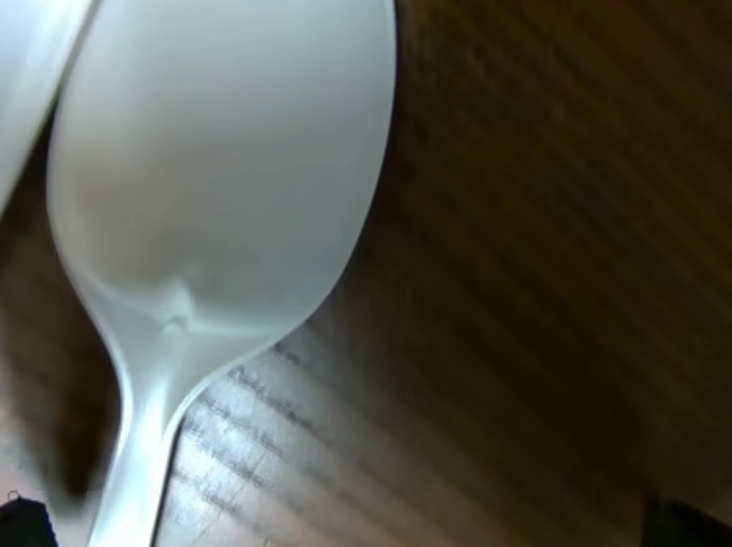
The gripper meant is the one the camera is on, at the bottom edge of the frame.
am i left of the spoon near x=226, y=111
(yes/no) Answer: No.
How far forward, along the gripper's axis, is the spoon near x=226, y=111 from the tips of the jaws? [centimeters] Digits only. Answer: 0.6
